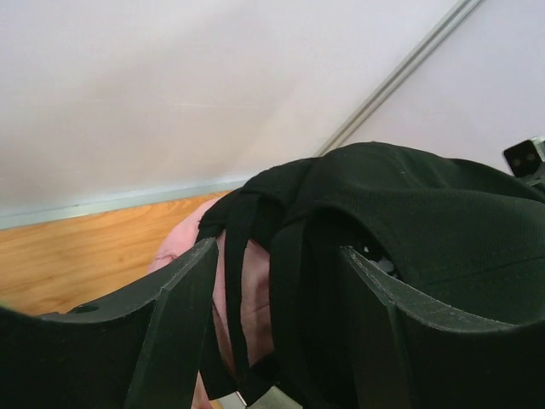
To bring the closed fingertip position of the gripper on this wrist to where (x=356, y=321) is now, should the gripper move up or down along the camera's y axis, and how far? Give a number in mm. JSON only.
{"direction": "down", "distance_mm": 18}

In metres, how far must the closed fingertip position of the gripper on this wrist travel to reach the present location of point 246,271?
0.030

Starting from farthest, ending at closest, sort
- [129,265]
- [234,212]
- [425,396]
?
[129,265]
[234,212]
[425,396]

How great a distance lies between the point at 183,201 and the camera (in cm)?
71.3

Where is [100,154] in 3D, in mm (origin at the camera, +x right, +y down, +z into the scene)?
(-278, -83, 519)

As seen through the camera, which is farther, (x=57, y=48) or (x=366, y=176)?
(x=57, y=48)

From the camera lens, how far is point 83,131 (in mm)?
461

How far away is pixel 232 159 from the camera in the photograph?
752 mm

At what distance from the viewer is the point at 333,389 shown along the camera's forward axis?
13.7 centimetres

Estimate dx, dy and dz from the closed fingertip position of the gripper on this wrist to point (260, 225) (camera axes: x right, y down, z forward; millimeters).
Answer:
(-9, -9, 33)

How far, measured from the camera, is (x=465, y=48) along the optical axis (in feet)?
2.240

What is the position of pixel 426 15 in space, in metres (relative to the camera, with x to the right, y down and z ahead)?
(0.294, -0.380, 0.651)

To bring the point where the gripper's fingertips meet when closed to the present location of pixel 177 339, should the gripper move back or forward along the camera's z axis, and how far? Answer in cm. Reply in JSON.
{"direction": "back", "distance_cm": 5.9}

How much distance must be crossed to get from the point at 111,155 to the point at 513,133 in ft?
2.455

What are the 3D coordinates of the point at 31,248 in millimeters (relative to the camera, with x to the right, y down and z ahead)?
(-379, 63, 506)

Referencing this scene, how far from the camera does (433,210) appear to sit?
140mm

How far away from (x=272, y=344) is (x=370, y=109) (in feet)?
2.591

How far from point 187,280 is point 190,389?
0.119ft

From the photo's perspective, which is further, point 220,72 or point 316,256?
point 220,72

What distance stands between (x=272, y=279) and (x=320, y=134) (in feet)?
2.525

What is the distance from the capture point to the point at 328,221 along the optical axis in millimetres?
159

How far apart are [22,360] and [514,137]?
80.5cm

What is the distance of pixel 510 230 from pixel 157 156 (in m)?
0.569

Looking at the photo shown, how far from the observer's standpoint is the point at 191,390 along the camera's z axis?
10.6 centimetres

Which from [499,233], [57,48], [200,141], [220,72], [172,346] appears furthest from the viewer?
[200,141]

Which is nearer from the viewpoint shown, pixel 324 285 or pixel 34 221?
pixel 324 285

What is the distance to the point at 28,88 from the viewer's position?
36.9cm
